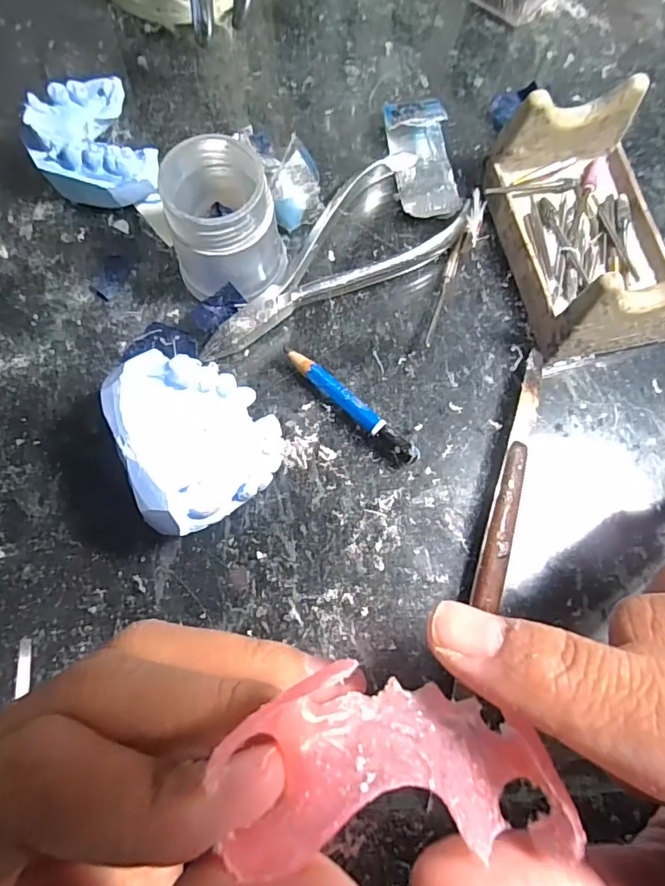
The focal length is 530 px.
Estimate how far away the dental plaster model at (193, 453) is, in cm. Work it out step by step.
Opposite edges: (153, 349), (217, 523)
Real size parallel to the image plane ≈ 6.6 cm
Size in the image = √((217 - 153)² + (523 - 349)²) = 185 px
Distance = focal length × real size / size in the image = 530 × 6.6 / 185 = 18.9 cm
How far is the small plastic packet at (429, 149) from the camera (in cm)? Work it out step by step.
Opposite edges: (413, 101), (433, 219)
Real size parallel to the image plane ≈ 5.3 cm
Size in the image = √((433 - 413)² + (219 - 101)²) = 120 px
Distance = focal length × real size / size in the image = 530 × 5.3 / 120 = 23.4 cm
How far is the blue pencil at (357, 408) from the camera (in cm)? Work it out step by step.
Opposite edges: (286, 352), (413, 463)
Real size parallel to the image plane ≈ 6.6 cm
Size in the image = √((413 - 286)² + (463 - 352)²) = 169 px
Distance = focal length × real size / size in the image = 530 × 6.6 / 169 = 20.7 cm
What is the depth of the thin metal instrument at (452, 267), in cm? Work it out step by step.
Opposite edges: (482, 198), (424, 345)
Real size parallel to the image plane ≈ 6.8 cm
Size in the image = √((482 - 424)² + (345 - 198)²) = 158 px
Distance = focal length × real size / size in the image = 530 × 6.8 / 158 = 22.8 cm
